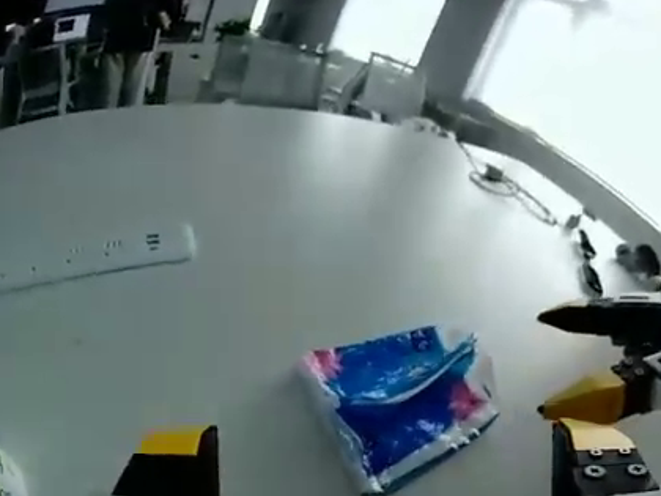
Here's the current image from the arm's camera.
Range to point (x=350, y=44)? Maybe 3394 mm.
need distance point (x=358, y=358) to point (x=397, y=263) ~154 mm
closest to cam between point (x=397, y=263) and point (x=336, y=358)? Should be point (x=336, y=358).
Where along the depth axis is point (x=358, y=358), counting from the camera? Maybe 238 mm.
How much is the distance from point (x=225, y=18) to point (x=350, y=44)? Somewhere around 2354 mm.
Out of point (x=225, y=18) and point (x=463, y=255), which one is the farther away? My answer is point (x=225, y=18).
